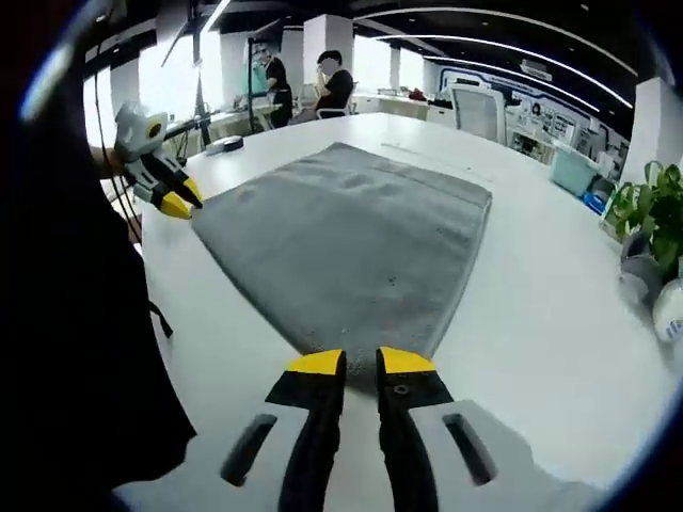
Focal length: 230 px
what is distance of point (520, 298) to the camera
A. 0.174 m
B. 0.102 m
A

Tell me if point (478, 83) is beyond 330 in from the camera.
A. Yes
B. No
B

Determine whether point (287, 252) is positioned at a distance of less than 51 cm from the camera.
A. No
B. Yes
B

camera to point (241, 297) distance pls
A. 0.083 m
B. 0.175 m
B

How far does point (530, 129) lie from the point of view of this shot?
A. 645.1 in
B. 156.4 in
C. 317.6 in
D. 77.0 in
D

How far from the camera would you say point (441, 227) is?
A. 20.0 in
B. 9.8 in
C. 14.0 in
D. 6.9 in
B

